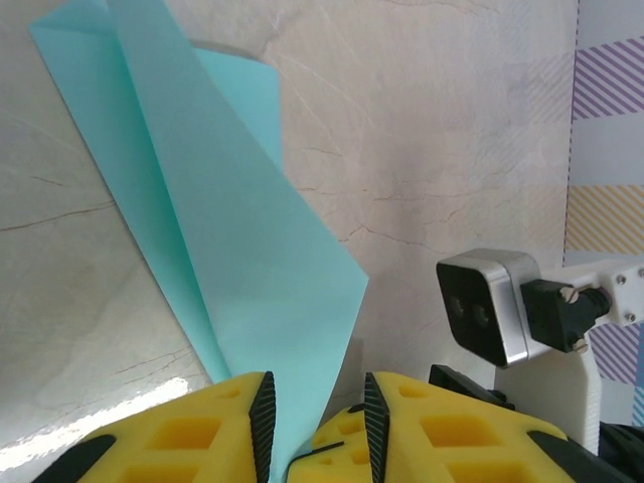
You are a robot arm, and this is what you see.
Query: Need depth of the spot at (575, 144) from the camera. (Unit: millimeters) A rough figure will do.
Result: around 526 mm
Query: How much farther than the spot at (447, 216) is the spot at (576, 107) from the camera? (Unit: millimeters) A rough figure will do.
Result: around 263 mm
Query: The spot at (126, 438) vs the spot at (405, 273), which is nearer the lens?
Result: the spot at (126, 438)
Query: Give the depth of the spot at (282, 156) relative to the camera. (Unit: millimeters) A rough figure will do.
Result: around 155 mm
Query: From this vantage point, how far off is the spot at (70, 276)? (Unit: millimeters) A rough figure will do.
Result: around 105 mm
